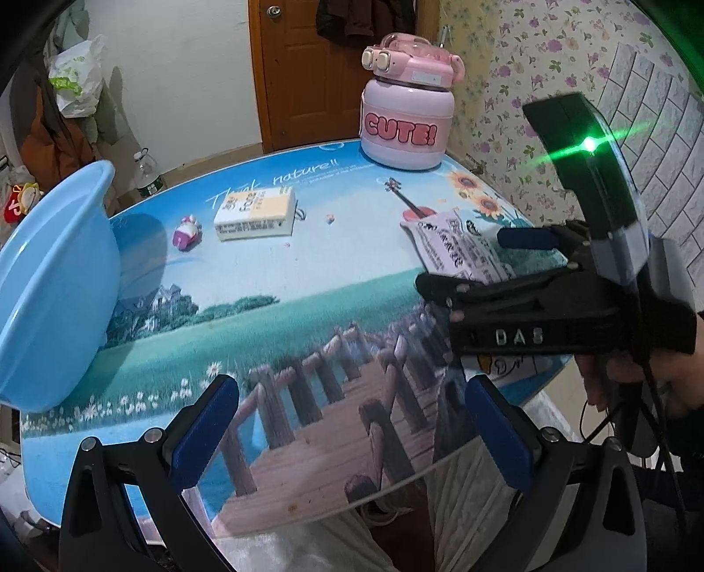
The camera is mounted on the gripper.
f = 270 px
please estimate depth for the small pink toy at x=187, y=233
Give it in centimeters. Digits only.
19.1
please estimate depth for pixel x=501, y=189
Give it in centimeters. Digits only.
109.7
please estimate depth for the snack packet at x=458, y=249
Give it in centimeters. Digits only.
19.0
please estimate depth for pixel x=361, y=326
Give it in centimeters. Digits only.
16.3
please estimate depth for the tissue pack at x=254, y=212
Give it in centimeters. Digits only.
19.4
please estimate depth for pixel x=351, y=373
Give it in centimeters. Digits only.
14.5
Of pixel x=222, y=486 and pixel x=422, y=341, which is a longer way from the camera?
pixel x=422, y=341
